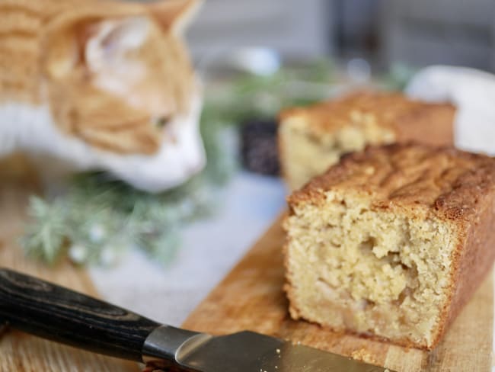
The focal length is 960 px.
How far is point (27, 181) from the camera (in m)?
0.74
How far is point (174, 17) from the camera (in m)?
0.65
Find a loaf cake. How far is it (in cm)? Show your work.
Pixel: (355, 130)
Edge pixels: (279, 145), (454, 109)
Size in pixels = √((454 - 279)² + (145 - 109)²) = 179 px
True size ≈ 12.5 cm
Distance from the camera = focal length · true size / size in pixels = 960 · 12.5 / 179 = 67.0 cm
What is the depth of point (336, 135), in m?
0.66
